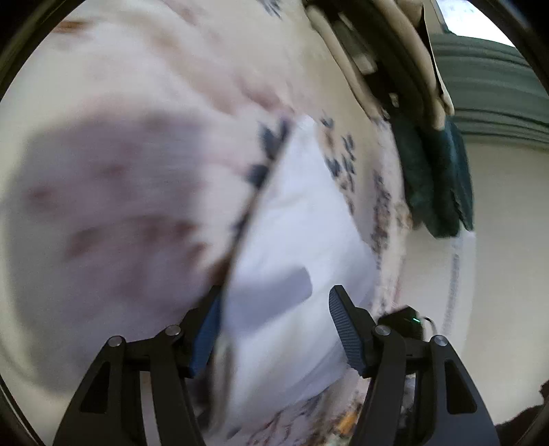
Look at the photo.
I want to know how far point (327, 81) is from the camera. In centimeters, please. 21
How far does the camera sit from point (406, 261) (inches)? 36
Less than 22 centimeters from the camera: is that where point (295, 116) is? yes
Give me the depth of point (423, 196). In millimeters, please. 645
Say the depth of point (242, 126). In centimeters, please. 11
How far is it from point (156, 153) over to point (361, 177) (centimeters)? 30
